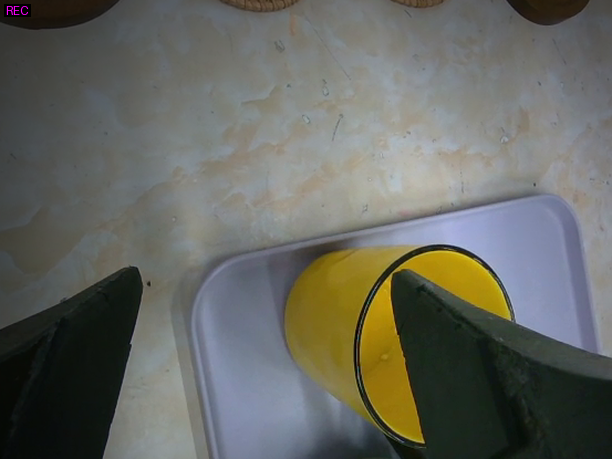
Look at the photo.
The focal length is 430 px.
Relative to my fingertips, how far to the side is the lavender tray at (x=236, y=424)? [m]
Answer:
Left by 0.016 m.
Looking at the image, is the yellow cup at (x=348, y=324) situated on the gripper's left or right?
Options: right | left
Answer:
right
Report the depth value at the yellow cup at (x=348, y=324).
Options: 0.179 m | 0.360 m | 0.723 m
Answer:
0.179 m
